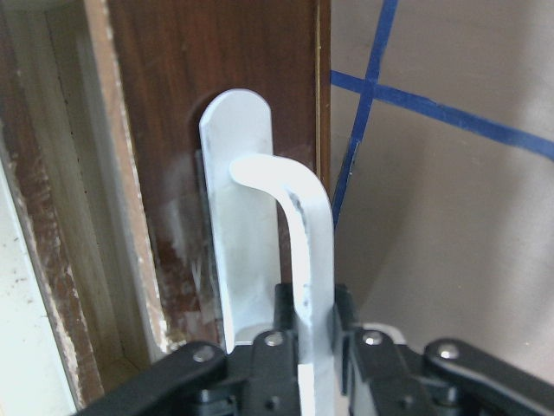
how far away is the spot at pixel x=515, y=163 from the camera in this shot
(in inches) 8.8 inches
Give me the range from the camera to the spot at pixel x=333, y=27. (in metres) 0.270 metres
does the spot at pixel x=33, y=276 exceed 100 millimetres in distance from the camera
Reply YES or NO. YES
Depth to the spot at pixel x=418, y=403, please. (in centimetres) 7.7 centimetres
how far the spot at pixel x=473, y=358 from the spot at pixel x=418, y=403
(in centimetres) 3.1 centimetres
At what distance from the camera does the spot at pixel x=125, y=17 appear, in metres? 0.108 metres
